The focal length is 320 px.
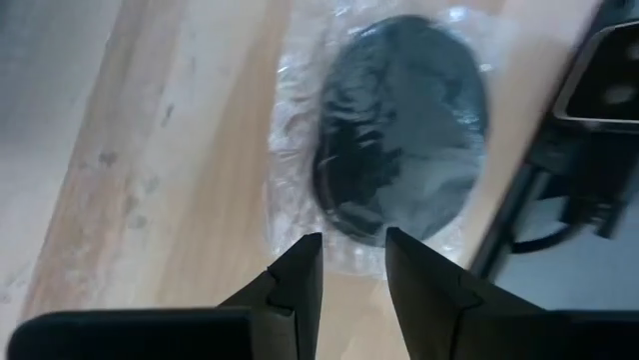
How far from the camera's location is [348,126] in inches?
5.56

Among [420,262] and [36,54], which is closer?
[420,262]

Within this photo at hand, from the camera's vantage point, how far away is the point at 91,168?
126mm

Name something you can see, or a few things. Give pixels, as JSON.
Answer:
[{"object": "cable", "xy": [547, 242]}]

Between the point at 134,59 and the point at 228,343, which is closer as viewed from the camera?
the point at 228,343

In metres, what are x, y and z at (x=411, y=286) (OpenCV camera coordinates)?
(0.023, 0.026, 0.082)

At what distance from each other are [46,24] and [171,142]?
5.7 centimetres

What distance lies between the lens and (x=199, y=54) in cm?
12.5

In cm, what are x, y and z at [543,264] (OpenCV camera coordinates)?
(12.1, 4.4, 17.5)

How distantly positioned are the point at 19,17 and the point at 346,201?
0.455ft

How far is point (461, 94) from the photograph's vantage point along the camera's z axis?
0.486 ft

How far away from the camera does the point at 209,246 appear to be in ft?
0.46

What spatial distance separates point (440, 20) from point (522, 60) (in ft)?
0.15

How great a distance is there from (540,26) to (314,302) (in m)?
0.16

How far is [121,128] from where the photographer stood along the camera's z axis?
125mm

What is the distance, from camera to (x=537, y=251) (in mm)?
172

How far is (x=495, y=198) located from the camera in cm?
16.3

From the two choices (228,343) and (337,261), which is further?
(337,261)
